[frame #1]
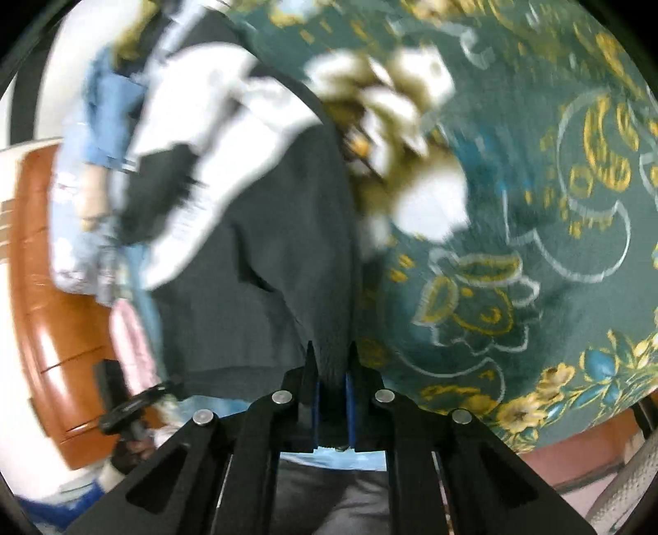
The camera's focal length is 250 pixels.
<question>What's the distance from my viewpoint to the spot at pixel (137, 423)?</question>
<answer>Roughly 256 mm.</answer>
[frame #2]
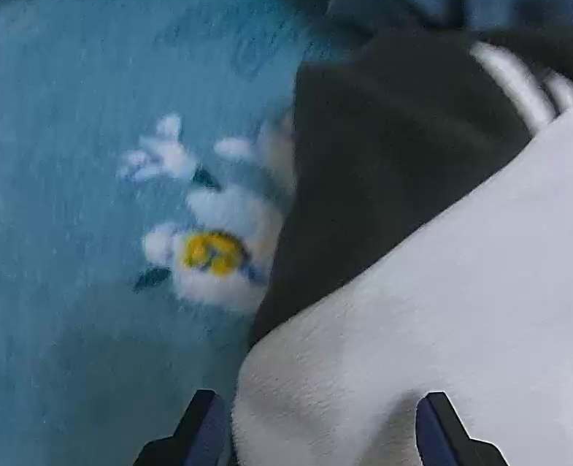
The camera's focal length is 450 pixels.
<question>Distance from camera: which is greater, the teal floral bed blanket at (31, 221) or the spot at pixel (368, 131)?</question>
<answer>The farther one is the teal floral bed blanket at (31, 221).</answer>
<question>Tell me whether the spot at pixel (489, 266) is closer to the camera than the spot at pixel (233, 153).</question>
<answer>yep</answer>
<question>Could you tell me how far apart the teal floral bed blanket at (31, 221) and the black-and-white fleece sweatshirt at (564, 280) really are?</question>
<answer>It's about 210 mm.</answer>
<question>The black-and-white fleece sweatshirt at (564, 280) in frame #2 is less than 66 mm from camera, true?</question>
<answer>nope</answer>
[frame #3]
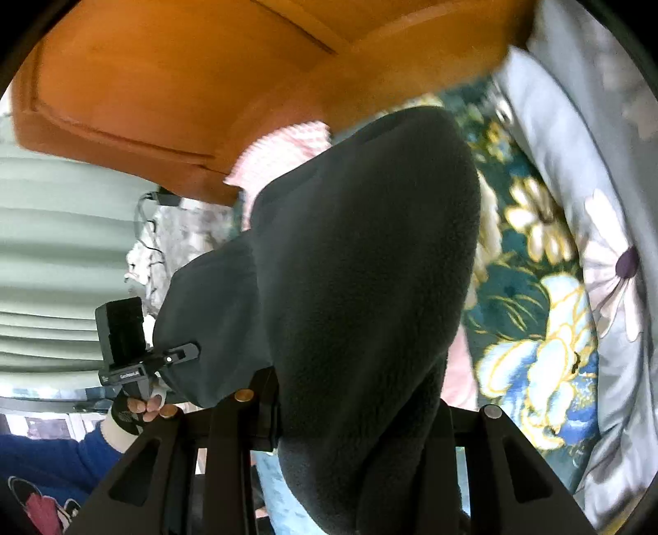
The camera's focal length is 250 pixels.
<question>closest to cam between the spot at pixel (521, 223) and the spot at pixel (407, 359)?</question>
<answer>The closer one is the spot at pixel (407, 359).</answer>
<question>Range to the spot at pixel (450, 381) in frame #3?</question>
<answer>226 mm or so.</answer>
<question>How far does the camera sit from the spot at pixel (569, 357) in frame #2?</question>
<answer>111 mm, roughly.</answer>
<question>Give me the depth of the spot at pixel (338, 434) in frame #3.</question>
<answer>The camera is 65 mm from the spot at pixel (338, 434) in frame #3.</answer>
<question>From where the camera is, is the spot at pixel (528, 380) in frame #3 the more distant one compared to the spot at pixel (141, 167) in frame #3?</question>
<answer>nope</answer>
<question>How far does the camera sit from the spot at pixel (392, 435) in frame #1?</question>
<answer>Maybe 61 mm.</answer>
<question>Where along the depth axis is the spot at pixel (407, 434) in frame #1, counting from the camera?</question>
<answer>Around 58 mm.</answer>
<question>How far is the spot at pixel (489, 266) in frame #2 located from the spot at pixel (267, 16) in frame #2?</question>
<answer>Best guess: 149 mm.</answer>
